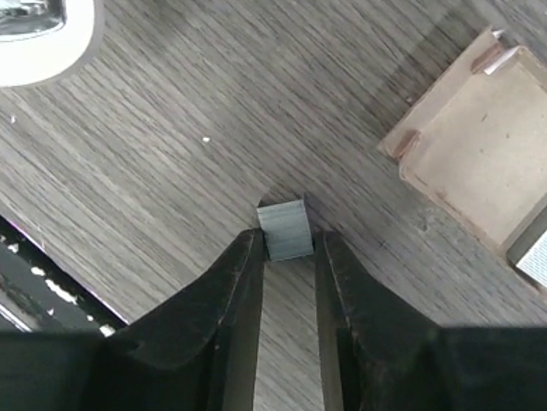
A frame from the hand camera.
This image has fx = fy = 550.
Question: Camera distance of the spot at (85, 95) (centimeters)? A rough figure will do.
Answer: approximately 15 centimeters

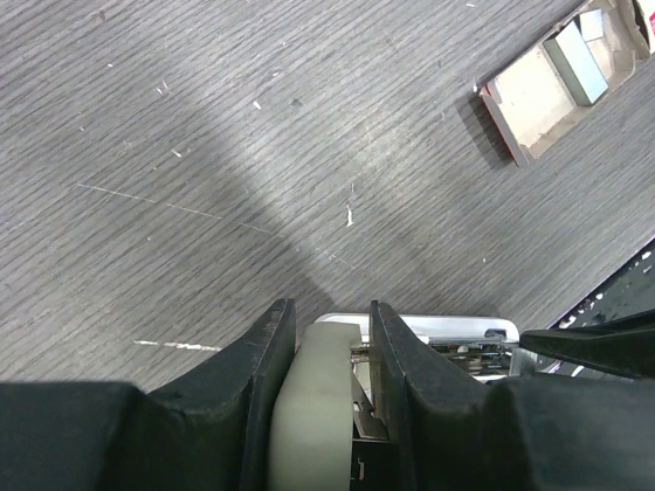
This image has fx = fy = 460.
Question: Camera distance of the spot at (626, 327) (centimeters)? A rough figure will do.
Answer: approximately 17 centimeters

